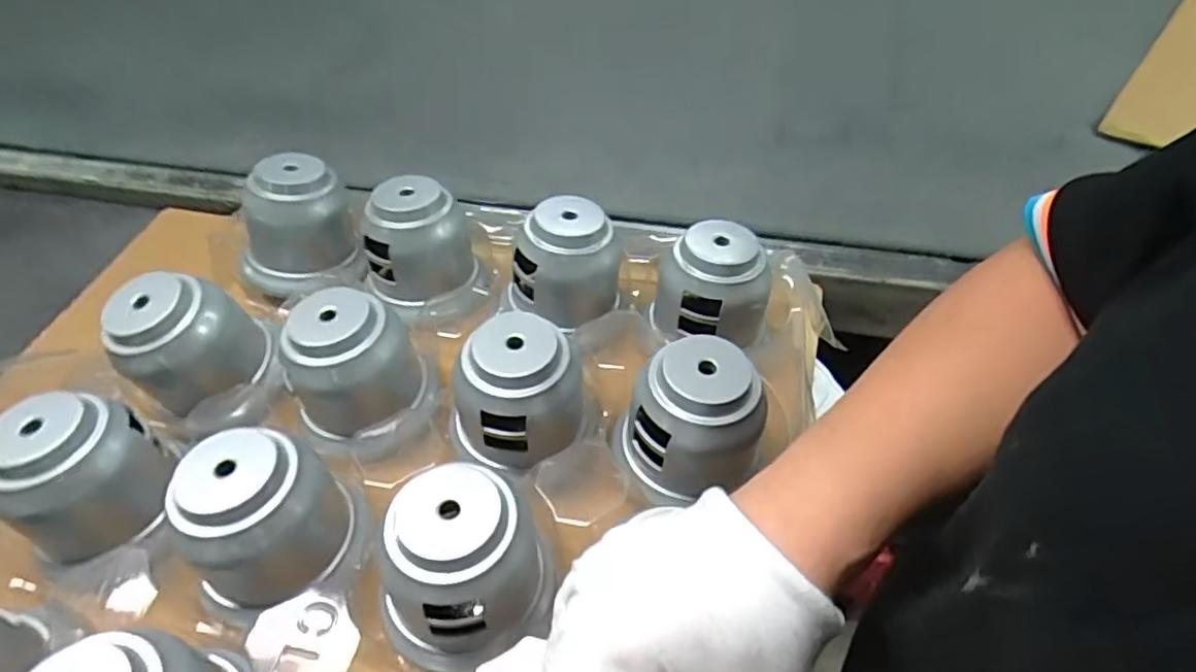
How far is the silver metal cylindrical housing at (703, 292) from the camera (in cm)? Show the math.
Endpoints: (723, 219), (724, 339)
Physical size ≈ 7.8 cm
Apparent size = √((724 − 723)² + (339 − 219)²) = 120 px
Focal length ≈ 660 px
Depth = focal length × physical size / apparent size = 660 × 7.8 / 120 = 42.9 cm
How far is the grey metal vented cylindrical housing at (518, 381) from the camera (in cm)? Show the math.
Endpoints: (520, 311), (520, 470)
Physical size ≈ 9.1 cm
Apparent size = 470 − 311 = 159 px
Depth = focal length × physical size / apparent size = 660 × 9.1 / 159 = 37.8 cm
